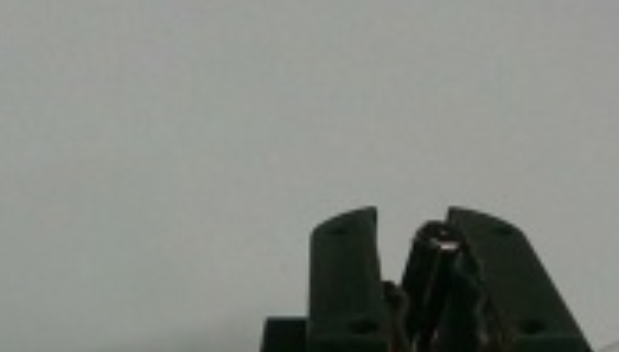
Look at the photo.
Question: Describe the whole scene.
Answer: Two dark gripper jaws reach up from the bottom of the photo against a plain grey surface. A dark, shiny, narrow object can be seen between them, next to the right jaw. The rest of the view is empty.

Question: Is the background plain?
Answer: Yes, it is plain.

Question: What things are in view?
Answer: Two dark gripper jaws, a dark shiny object, a grey surface

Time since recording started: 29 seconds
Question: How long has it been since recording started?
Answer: 29 seconds

Question: If I'm looking through this camera, how far away is the point seen at <439, 247>? A rough figure will do.
Answer: 10 centimetres

Question: Depth estimate for the spot at <393, 250>, please. A rough figure will do.
Answer: 20 centimetres

Question: How much distance separates the camera from the spot at <446, 55>? A rough figure will do.
Answer: 28 centimetres

